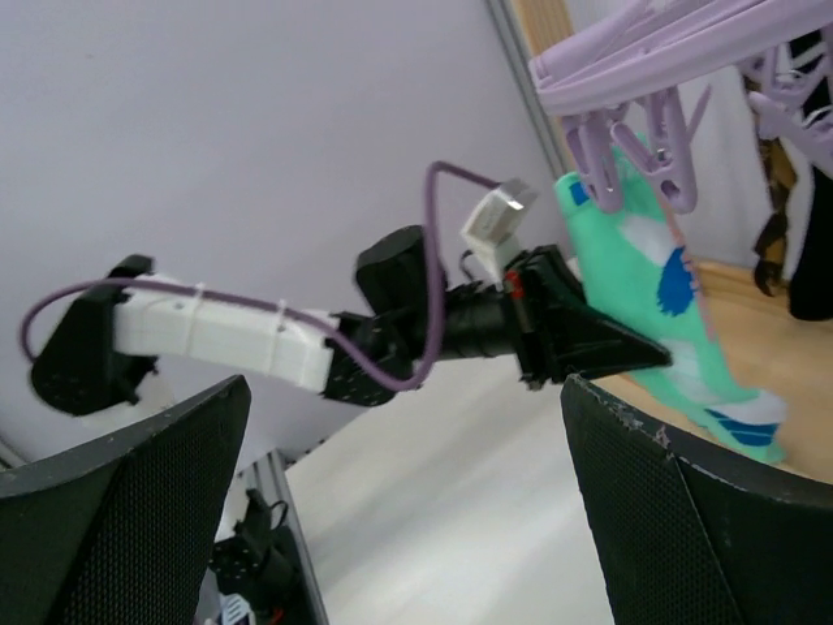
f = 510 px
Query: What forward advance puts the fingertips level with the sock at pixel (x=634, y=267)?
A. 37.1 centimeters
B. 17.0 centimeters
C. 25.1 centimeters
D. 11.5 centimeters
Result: B
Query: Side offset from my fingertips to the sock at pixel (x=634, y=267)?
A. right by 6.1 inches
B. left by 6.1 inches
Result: A
